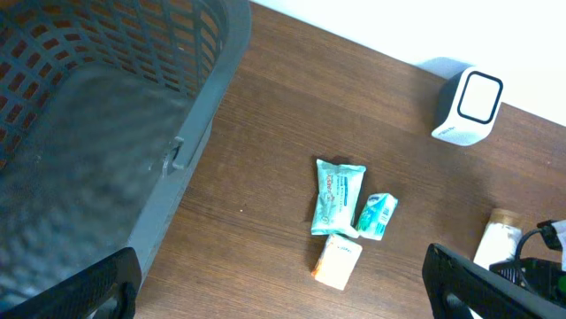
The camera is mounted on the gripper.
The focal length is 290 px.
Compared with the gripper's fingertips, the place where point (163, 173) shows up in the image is higher.
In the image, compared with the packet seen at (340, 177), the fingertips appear lower.
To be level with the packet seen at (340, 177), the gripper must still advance 358 millimetres.
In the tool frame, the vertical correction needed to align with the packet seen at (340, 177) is 170 millimetres down.
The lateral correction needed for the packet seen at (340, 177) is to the right.
